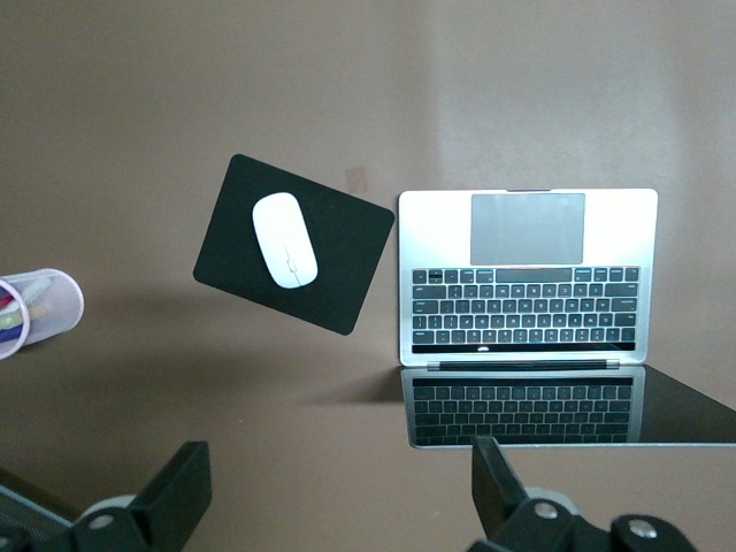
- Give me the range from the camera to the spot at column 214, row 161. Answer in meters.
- 0.525 m.
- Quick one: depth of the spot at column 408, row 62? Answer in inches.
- 20.0 in.
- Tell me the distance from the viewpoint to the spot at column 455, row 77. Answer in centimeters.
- 50.9 cm.
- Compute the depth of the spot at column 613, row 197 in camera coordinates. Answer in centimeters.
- 51.7 cm.
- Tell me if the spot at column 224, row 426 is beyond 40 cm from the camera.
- Yes.
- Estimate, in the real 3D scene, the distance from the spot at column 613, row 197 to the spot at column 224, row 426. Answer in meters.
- 0.551 m.
